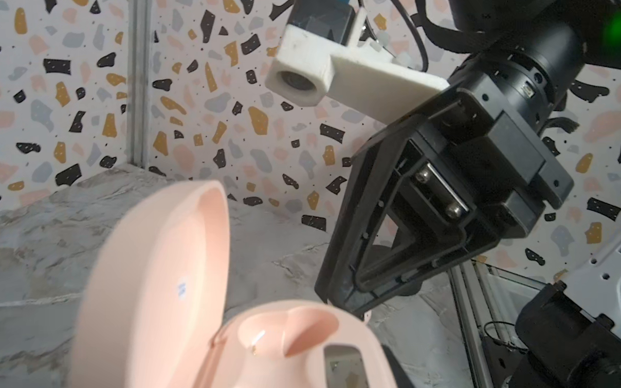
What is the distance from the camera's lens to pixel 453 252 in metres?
0.17

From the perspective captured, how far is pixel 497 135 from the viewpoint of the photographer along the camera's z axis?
0.14 meters

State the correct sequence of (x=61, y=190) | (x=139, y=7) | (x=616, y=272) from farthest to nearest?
(x=139, y=7) → (x=61, y=190) → (x=616, y=272)

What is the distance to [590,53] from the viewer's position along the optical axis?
0.21 metres

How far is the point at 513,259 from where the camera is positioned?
0.71 m

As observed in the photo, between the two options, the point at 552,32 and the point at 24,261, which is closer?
the point at 552,32

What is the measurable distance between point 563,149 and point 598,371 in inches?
15.64

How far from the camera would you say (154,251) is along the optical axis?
0.06 meters

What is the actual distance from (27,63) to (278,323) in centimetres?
63.6

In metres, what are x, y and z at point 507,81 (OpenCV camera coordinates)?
(0.103, -0.055, 0.182)

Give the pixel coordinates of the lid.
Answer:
(156, 302)

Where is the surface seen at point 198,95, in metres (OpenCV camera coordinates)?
(-0.249, -0.202, 0.735)

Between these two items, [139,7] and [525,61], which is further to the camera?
[139,7]

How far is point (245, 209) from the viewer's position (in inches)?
27.33

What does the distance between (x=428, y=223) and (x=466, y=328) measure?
449 millimetres

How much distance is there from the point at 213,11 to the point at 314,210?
44.1 centimetres

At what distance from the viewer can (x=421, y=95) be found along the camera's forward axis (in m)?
0.17

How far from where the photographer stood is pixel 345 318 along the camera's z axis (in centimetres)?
8.7
